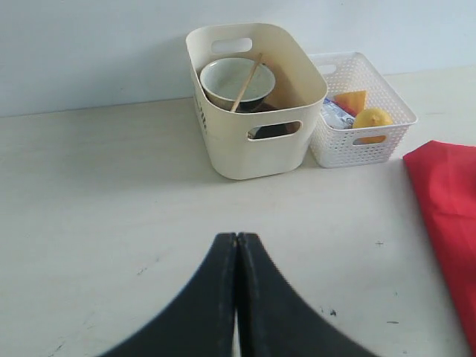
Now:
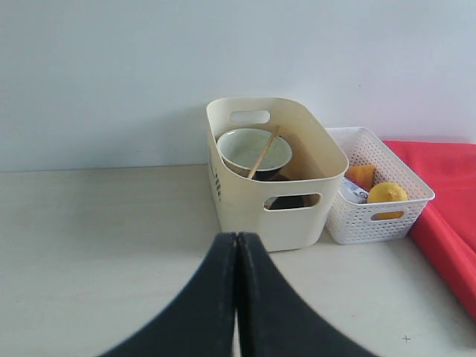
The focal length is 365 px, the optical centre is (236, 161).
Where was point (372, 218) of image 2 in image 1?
[354, 142]
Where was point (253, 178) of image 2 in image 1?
[236, 109]
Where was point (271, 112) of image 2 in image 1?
[253, 39]
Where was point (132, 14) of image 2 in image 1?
out of view
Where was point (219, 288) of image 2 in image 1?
on the gripper
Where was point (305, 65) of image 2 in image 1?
out of view
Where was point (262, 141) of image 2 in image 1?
[246, 71]
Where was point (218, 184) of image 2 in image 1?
[203, 118]
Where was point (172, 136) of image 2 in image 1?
[154, 70]
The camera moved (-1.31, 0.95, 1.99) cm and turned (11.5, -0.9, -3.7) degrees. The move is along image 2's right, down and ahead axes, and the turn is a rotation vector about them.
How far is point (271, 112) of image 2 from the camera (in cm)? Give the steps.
In image 1: (253, 39)
Lens distortion: small
Corrected for the turn = (253, 39) rotated by (-11.5, 0.9, 3.7) degrees = (263, 118)
Disparity in x = 263 - 271 = -8 px, too small to triangulate
Estimated depth ~ 66.6 cm
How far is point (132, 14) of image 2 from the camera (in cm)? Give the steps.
In image 1: out of view, so can't triangulate
Estimated depth ~ 53.6 cm
